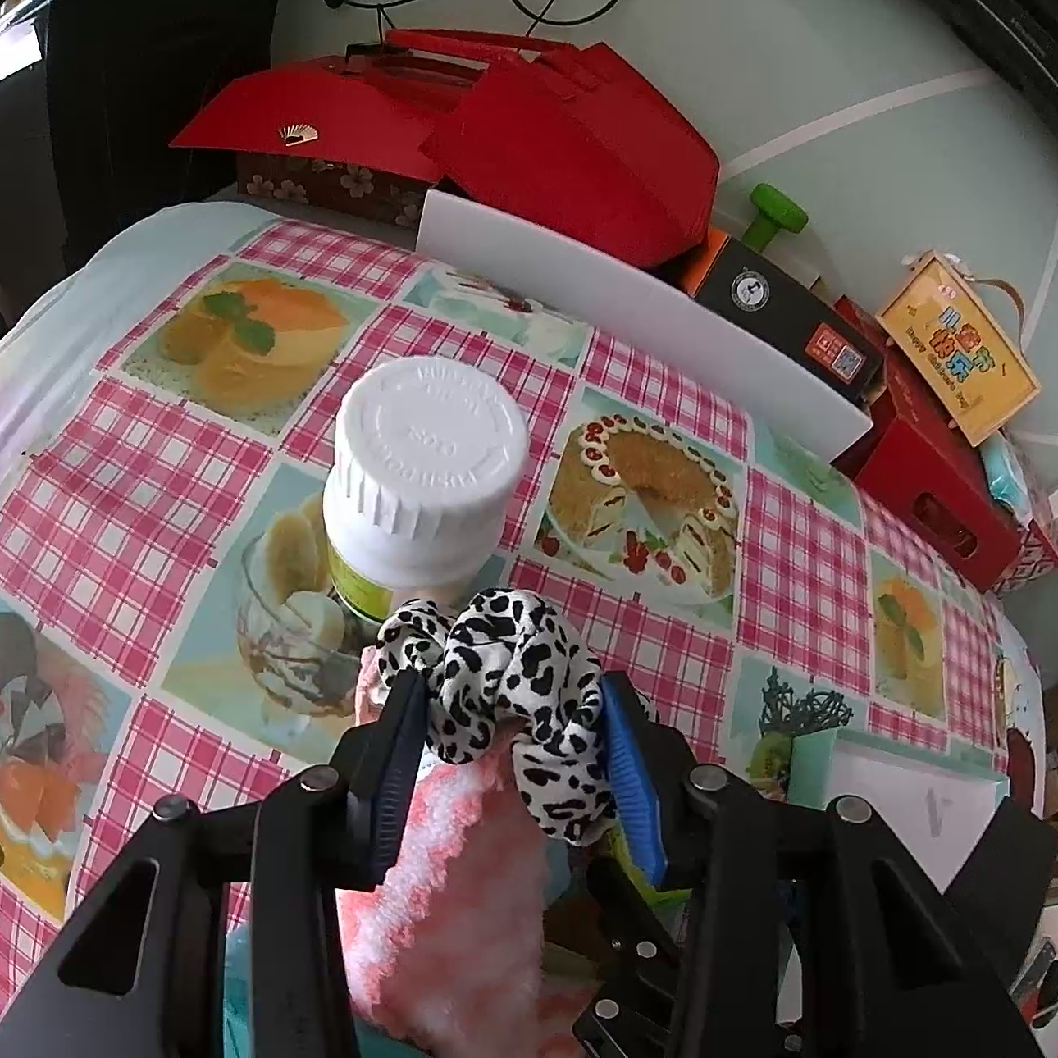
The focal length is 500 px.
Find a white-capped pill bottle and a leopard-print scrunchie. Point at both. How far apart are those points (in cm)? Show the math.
White-capped pill bottle: at (418, 485), depth ≈ 11.4 cm
Leopard-print scrunchie: at (509, 689), depth ≈ 10.7 cm
Offset in the image plane ≈ 5.0 cm
Depth offset = 11.4 - 10.7 = 0.7 cm
Straight-line distance = √(offset in the image plane² + depth offset²) = √(5.0² + 0.7²) = 5.0 cm
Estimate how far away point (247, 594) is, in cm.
18.5
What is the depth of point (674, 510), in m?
0.264
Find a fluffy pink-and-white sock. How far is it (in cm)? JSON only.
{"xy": [442, 878], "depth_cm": 10.5}
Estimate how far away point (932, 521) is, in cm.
40.8
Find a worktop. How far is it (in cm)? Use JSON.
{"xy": [99, 500], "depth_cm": 17.4}
